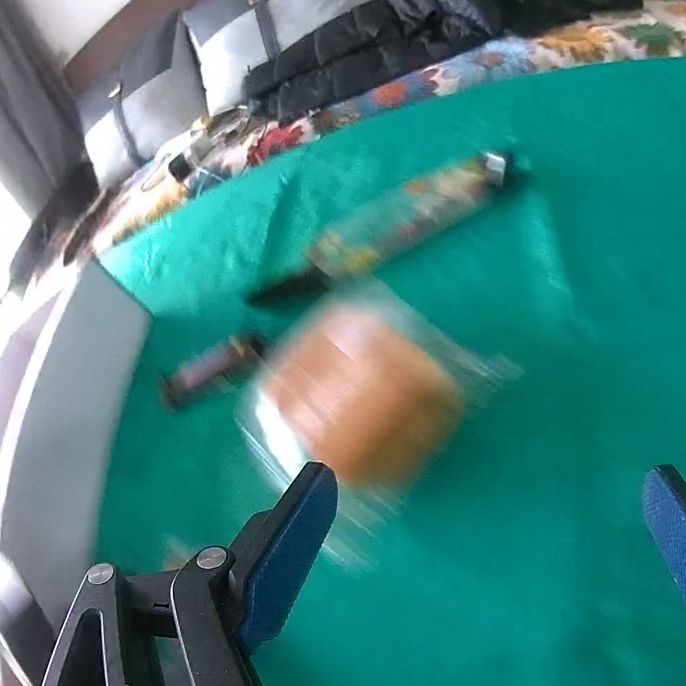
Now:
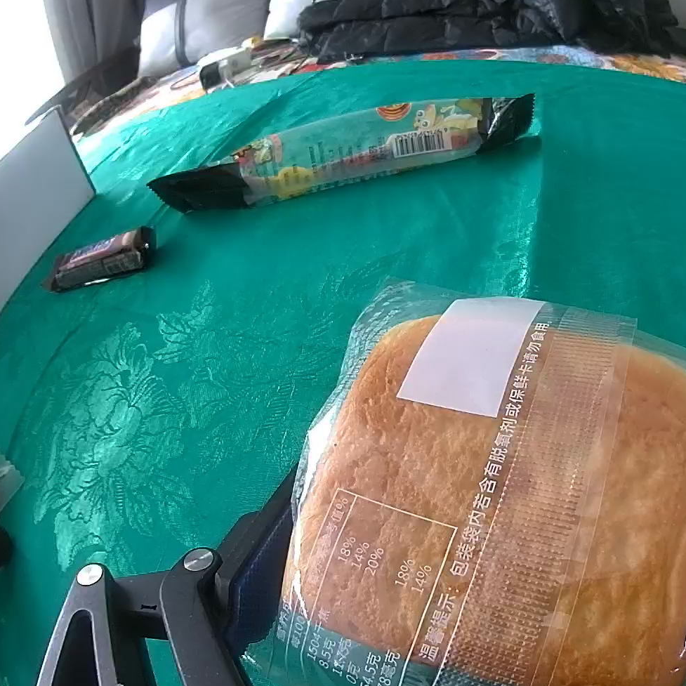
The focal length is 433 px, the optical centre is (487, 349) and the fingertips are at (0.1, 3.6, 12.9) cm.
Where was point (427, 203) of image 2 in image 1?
[469, 251]
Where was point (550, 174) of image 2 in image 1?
[551, 200]
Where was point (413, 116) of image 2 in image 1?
[433, 185]
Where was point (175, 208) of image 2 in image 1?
[264, 312]
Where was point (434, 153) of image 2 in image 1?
[463, 210]
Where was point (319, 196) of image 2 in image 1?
[385, 268]
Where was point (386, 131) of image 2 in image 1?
[419, 204]
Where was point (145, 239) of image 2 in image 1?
[257, 341]
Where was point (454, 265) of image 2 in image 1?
[513, 295]
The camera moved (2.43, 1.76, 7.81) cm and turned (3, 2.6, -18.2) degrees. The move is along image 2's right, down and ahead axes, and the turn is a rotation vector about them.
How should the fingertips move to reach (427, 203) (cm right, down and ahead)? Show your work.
Match in image 1: (469, 251)
Lens distortion: too large to triangulate
Depth ~ 18.9 cm
Right of the camera ~ -2.8 cm
Down from the camera ~ -6.7 cm
From the fingertips = (right, down, depth) - fingertips = (-2.8, -6.7, 18.9) - (0.1, 3.6, 12.9) = (-2.9, -10.3, 6.0) cm
Between the fingers? no
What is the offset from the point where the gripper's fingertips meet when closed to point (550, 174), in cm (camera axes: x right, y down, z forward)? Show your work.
Match in image 1: (551, 200)
Lens distortion: small
Corrected for the turn = (551, 200) rotated by (-3, -2.6, 18.2) degrees = (569, 249)
Shift in y = 249 - 174 = 75 px
Pixels from centre = 249 - 349 = -100 px
Depth = (focal length * move down - pixels from centre * move ahead) / shift = (433 * 1.76 - (-100) * 7.81) / 75 = (762.08 - (-781)) / 75 = 1543.08 / 75 = 20.6 cm
Right of the camera ~ 3.2 cm
Down from the camera ~ -8.9 cm
From the fingertips = (right, down, depth) - fingertips = (3.2, -8.9, 20.6) - (0.1, 3.6, 12.9) = (3.1, -12.5, 7.7) cm
Between the fingers? no
